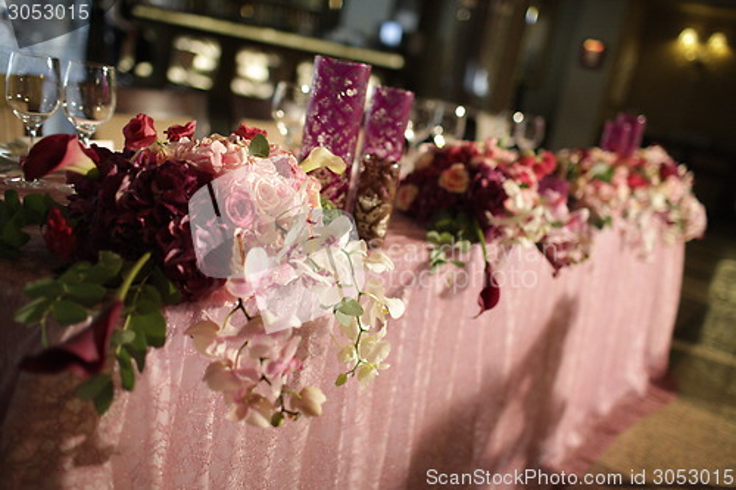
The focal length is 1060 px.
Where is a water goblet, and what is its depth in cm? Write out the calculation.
Position in the image: (31, 97)
Edge pixels: (28, 186), (33, 55)
Apparent span = sqrt((33 - 28)^2 + (186 - 55)^2) = 131 px
Physical span: about 21.1 cm
Distance from the camera = focal length * physical span / apparent span = 1060 * 21.1 / 131 = 170.7 cm
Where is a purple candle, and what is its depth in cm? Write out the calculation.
Position in the image: (336, 116)
Edge pixels: (330, 199), (339, 59)
Apparent span = sqrt((339 - 330)^2 + (199 - 59)^2) = 140 px
Physical span: about 23.1 cm
Distance from the camera = focal length * physical span / apparent span = 1060 * 23.1 / 140 = 174.9 cm
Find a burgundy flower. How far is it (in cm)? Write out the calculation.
Position in the image: (80, 348)
Edge pixels: (30, 371), (121, 312)
Apparent span = sqrt((121 - 30)^2 + (371 - 312)^2) = 108 px
Physical span: about 12.6 cm
Distance from the camera = focal length * physical span / apparent span = 1060 * 12.6 / 108 = 123.7 cm
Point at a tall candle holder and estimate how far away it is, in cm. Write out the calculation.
Position in the image: (380, 162)
Edge pixels: (367, 240), (393, 89)
Apparent span = sqrt((393 - 367)^2 + (240 - 89)^2) = 153 px
Physical span: about 25.4 cm
Distance from the camera = focal length * physical span / apparent span = 1060 * 25.4 / 153 = 176.0 cm
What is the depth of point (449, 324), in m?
1.96
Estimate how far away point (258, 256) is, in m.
1.36
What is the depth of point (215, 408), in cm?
153.7
